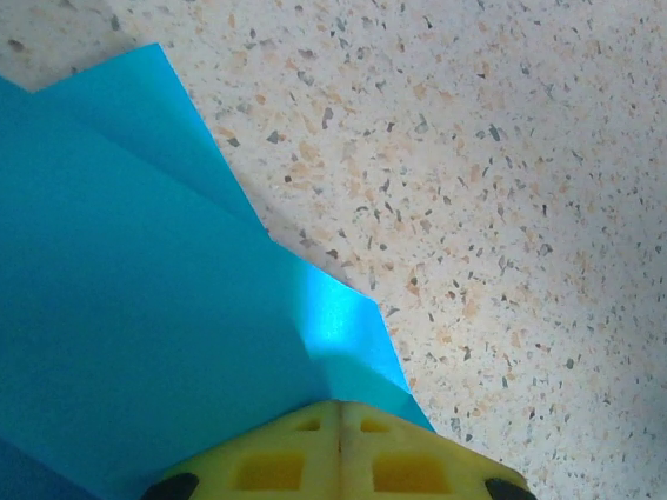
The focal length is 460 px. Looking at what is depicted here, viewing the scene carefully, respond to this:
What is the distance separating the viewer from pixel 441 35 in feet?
0.394

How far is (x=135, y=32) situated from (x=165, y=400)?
0.207 feet

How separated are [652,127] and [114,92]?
7.52 inches

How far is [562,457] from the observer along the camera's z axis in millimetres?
135

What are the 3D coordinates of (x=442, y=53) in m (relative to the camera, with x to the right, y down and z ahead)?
(0.028, -0.051, 0.120)

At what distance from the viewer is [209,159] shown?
0.268 ft

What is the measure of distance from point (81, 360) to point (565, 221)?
13.6 centimetres

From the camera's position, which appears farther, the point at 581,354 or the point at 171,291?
the point at 581,354

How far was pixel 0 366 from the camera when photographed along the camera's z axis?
0.199 feet

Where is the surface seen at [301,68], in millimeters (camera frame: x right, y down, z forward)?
(-7, -38, 97)

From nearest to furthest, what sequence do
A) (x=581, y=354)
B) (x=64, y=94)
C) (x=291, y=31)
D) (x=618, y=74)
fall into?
1. (x=64, y=94)
2. (x=291, y=31)
3. (x=581, y=354)
4. (x=618, y=74)

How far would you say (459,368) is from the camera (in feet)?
0.379

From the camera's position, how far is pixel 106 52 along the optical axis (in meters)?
0.078

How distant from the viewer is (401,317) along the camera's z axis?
0.350 feet

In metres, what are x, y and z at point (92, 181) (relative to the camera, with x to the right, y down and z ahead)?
(-0.036, -0.010, 0.068)

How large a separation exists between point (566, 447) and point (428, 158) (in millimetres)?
98

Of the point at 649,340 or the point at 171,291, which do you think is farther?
the point at 649,340

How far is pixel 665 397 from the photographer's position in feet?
0.558

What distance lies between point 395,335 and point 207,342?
1.83 inches

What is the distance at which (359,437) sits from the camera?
74 millimetres

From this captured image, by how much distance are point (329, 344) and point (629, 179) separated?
5.50 inches

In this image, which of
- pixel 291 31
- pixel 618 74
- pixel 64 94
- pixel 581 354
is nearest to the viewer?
pixel 64 94

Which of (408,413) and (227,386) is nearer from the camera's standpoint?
(227,386)
